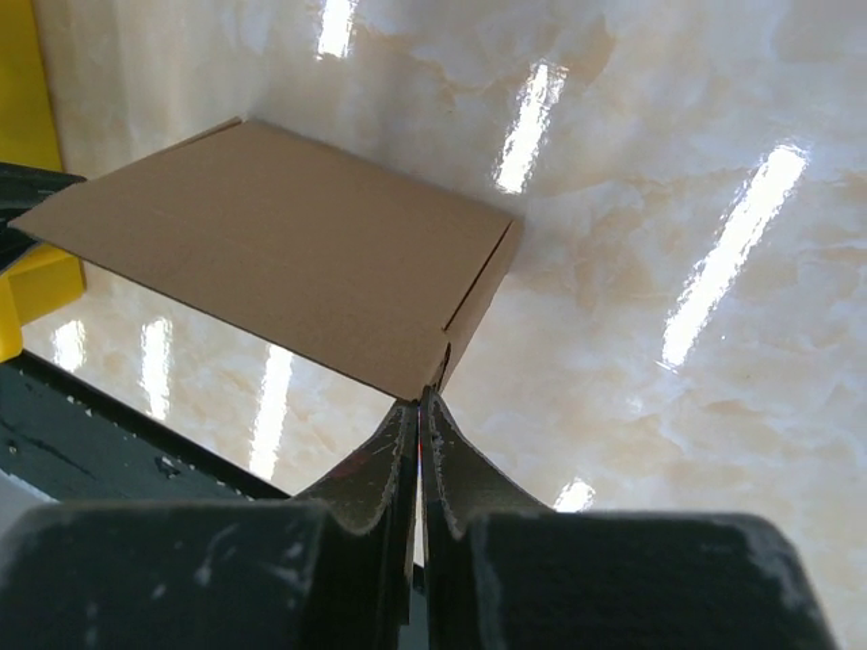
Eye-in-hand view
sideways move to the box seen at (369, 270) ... Left by 0.6 in.
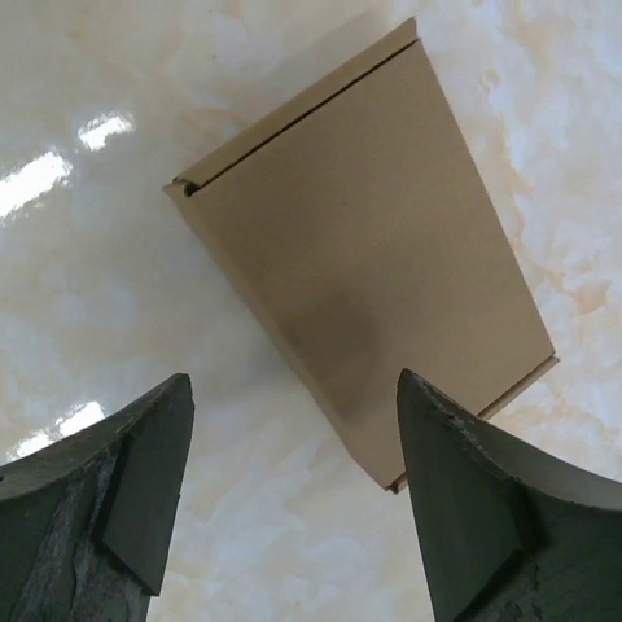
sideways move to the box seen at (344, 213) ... Right by 0.6 in.
